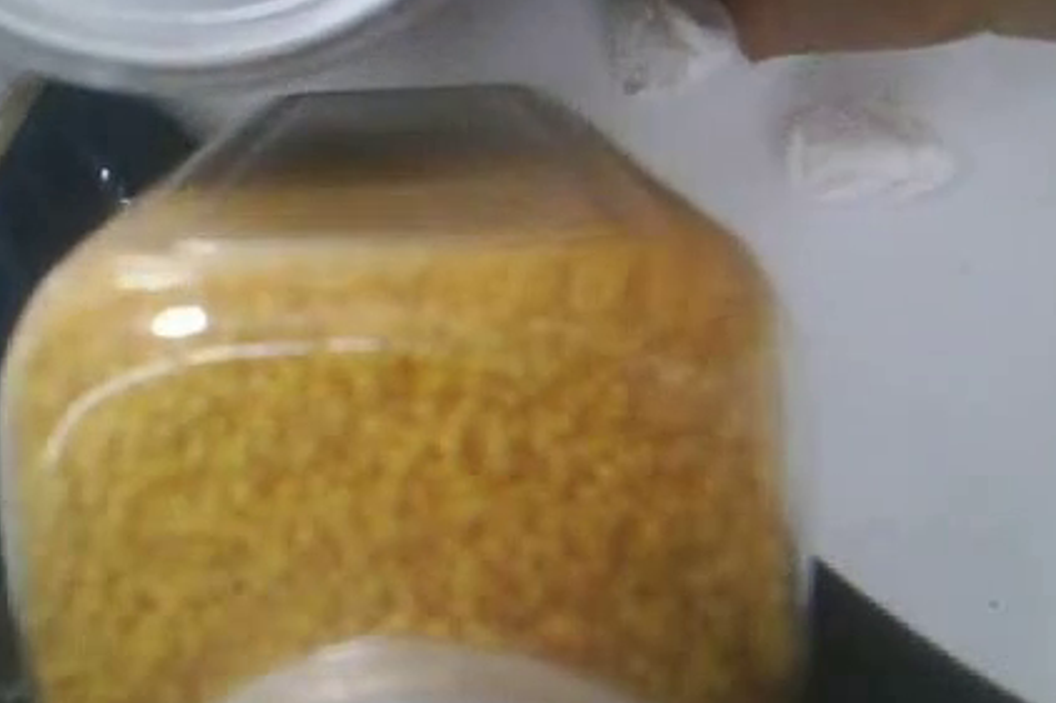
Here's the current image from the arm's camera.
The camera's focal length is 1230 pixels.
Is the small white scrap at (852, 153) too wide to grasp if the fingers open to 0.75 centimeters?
Yes.
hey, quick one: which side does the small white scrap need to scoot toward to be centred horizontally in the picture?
Left.
